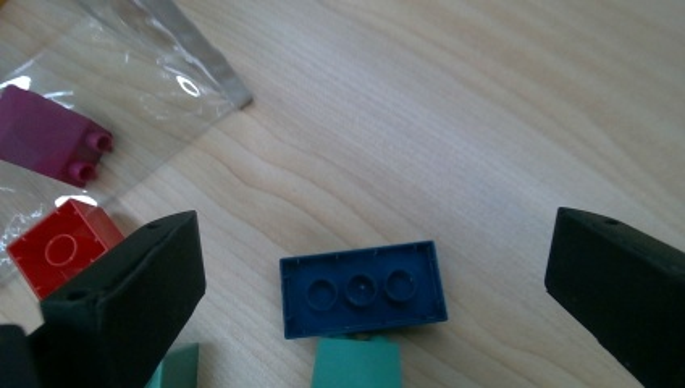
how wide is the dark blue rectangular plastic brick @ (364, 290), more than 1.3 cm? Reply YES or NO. YES
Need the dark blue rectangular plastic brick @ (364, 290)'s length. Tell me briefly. 6.3 cm or so.
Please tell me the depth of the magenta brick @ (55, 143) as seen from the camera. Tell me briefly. 15.7 cm, roughly.
